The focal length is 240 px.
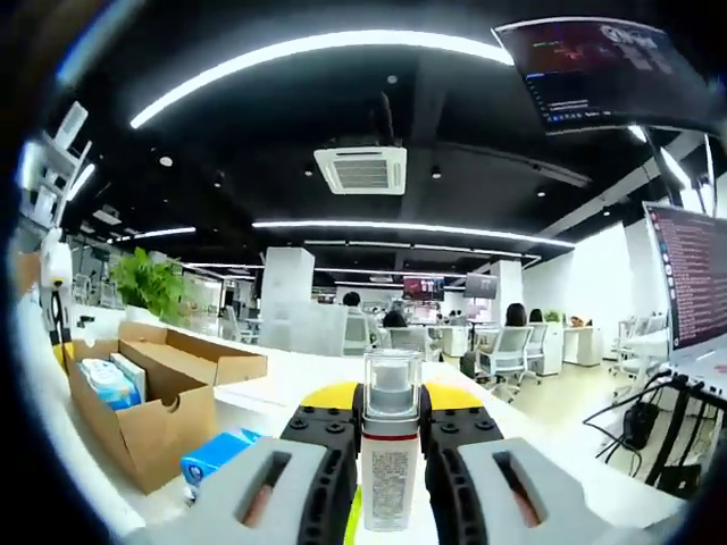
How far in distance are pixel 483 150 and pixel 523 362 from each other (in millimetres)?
2343

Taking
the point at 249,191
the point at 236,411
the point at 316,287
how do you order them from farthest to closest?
1. the point at 316,287
2. the point at 249,191
3. the point at 236,411

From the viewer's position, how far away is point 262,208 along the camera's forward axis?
3438mm

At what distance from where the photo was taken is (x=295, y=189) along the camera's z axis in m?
2.980

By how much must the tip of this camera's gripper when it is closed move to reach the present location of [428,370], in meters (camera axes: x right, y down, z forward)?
(0.159, 0.288, 0.696)

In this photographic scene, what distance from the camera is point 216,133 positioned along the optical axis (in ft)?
5.931

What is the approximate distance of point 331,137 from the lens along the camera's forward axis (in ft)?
6.972

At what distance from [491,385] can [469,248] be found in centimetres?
292.4

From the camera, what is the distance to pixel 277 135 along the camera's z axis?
2029 millimetres

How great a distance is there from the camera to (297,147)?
7.292ft

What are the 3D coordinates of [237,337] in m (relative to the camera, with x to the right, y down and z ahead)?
(-1.765, 0.740, 2.481)

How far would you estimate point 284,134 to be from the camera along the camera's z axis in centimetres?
202.6

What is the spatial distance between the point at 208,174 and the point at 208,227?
1.863 m

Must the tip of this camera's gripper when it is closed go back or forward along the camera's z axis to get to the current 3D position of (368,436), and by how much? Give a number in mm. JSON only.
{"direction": "back", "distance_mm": 41}

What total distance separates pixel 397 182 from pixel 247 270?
3.962 meters

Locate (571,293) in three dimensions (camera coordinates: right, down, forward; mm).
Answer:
(3826, 328, 3731)

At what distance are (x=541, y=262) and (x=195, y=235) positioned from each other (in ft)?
25.953

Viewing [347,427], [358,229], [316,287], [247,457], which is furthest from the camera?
[316,287]

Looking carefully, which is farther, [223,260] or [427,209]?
[223,260]

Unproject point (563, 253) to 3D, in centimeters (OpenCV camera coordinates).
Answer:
(396.8, -51.5, 413.5)

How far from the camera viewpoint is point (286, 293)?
187.89 inches

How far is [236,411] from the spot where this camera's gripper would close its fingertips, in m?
0.378

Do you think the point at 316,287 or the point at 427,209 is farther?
the point at 316,287

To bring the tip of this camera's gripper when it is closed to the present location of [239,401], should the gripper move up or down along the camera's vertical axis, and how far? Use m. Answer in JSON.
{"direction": "down", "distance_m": 0.189}

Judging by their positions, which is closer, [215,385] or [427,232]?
[215,385]

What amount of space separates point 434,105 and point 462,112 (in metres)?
0.280

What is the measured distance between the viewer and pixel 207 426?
18.5 centimetres
